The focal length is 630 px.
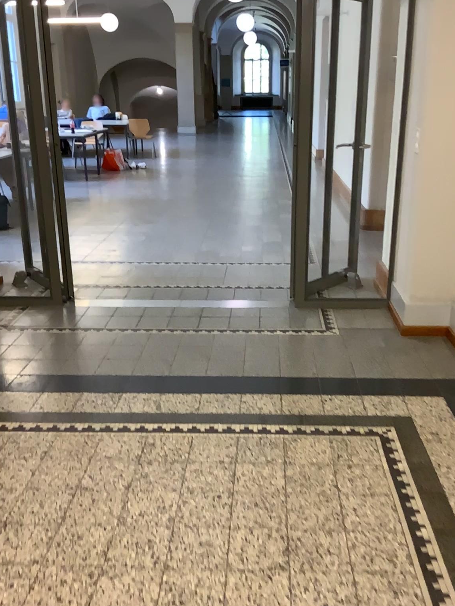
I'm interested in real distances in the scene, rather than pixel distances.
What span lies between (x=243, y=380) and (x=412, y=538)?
1350 millimetres

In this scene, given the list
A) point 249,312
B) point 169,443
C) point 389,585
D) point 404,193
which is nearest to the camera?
point 389,585

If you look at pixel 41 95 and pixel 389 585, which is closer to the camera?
pixel 389 585

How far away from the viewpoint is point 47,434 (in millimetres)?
2881

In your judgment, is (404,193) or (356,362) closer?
(356,362)

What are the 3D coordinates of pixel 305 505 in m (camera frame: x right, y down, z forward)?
(0.29, 0.76, 2.38)

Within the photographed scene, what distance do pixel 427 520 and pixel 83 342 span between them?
231 cm

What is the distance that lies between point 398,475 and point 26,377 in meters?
1.98

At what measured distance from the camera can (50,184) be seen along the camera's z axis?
463 centimetres

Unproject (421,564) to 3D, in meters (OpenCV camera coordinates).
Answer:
(0.63, 0.85, 2.06)

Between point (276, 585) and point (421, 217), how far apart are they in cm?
242

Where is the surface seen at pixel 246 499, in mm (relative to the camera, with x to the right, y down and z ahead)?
(73, 745, 2417)

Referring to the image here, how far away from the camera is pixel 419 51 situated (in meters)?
3.59

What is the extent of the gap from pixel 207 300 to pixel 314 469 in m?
2.12

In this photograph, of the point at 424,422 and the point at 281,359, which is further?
the point at 281,359

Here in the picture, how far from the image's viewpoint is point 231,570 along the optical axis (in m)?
2.07

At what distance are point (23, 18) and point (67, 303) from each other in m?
1.87

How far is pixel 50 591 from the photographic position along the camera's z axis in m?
1.99

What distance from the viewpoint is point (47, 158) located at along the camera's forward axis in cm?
452

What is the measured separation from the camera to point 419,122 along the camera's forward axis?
364 centimetres

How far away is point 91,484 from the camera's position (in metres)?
2.51

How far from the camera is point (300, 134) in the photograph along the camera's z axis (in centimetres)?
404

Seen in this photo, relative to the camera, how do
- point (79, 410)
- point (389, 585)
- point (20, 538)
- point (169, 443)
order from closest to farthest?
1. point (389, 585)
2. point (20, 538)
3. point (169, 443)
4. point (79, 410)
